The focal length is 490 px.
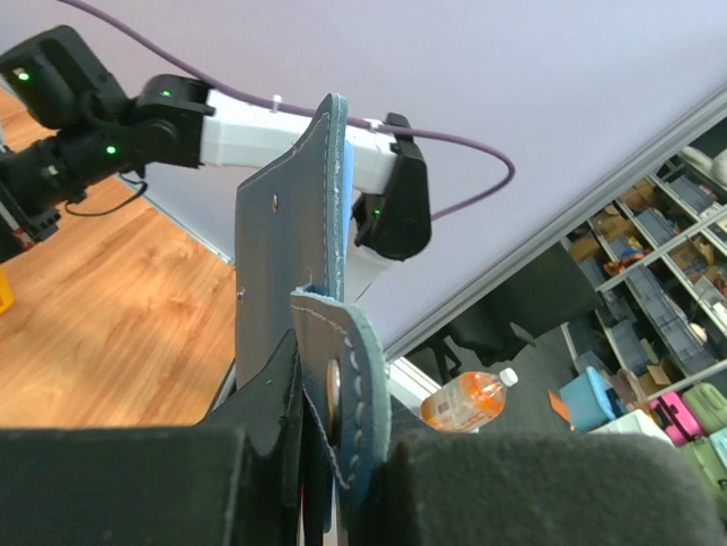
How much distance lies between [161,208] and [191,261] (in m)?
0.137

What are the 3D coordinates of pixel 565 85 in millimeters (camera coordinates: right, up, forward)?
(304, 284, 768)

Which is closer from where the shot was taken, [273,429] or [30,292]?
[273,429]

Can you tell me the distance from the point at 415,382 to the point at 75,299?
2.329 feet

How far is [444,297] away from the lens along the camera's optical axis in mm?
976

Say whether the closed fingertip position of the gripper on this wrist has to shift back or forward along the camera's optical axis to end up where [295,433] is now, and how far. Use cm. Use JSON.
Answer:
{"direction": "back", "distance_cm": 7.7}

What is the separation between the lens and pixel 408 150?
1.508 feet

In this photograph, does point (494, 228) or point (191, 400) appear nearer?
point (191, 400)

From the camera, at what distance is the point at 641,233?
18.535 feet

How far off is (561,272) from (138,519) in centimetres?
293.5

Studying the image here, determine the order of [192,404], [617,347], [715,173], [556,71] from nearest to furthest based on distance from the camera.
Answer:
[192,404], [556,71], [617,347], [715,173]

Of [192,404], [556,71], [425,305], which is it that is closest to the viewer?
[192,404]

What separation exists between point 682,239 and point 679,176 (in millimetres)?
1149

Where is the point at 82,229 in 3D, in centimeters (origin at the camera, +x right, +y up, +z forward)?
(-42.2, 6.6, 70.2)

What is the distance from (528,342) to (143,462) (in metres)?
2.638

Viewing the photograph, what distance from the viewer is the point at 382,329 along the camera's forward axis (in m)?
1.032

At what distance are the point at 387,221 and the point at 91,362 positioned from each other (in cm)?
41.0

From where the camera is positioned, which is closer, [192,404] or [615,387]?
[192,404]

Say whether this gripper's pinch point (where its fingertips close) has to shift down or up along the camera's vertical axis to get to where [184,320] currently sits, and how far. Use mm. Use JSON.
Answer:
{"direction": "down", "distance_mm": 53}

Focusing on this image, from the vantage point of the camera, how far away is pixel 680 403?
401.0 centimetres

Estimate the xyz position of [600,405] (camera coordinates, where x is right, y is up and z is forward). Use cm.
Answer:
(185.4, -104.2, 397.8)

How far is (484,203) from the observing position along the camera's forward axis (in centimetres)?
87.4

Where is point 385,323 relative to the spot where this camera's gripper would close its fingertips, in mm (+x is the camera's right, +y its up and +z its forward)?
(56, -85, 875)

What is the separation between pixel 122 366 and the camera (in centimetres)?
61.0

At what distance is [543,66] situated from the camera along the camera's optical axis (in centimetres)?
75.7

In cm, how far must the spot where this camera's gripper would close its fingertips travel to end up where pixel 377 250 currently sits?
36.8

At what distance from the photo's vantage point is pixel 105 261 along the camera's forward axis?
695mm
